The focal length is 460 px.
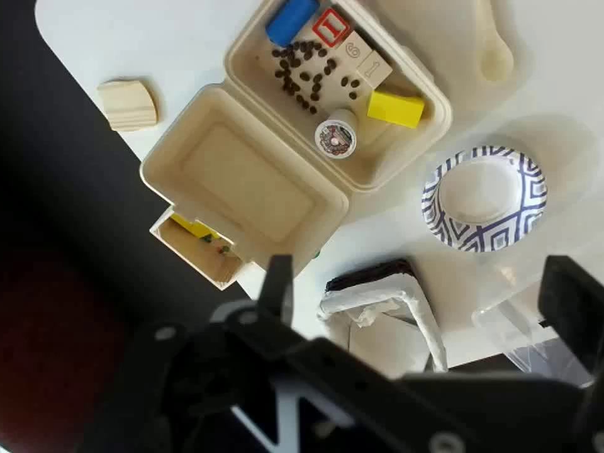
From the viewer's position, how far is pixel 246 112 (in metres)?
0.542

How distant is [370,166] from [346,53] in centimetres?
15.6

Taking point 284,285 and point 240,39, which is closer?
point 284,285

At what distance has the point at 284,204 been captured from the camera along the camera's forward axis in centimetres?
60.3

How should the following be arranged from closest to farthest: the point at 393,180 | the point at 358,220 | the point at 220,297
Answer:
the point at 393,180 < the point at 358,220 < the point at 220,297

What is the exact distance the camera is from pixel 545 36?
49.3 cm

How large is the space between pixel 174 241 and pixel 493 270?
0.457 m

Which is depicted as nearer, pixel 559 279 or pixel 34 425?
pixel 559 279

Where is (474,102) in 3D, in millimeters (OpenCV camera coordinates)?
(207, -149, 543)

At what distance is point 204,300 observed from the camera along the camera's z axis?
1.146 m

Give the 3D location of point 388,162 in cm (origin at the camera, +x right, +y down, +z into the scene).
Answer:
(11.3, -8.4, 59.8)

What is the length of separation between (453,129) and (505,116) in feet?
0.202

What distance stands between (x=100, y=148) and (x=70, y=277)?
12.71 inches

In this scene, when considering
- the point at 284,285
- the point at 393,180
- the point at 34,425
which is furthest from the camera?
the point at 34,425

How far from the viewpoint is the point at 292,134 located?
560 mm

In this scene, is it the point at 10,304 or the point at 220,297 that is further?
the point at 220,297

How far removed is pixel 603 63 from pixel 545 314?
47.7 centimetres

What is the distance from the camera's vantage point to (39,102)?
93.2cm

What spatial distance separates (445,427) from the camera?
7.1 centimetres

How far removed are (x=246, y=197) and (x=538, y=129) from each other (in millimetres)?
371

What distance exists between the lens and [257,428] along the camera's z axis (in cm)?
11.0

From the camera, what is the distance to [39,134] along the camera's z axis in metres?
0.969

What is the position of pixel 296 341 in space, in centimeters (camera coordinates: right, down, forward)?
(-0.1, 2.5, 10.1)
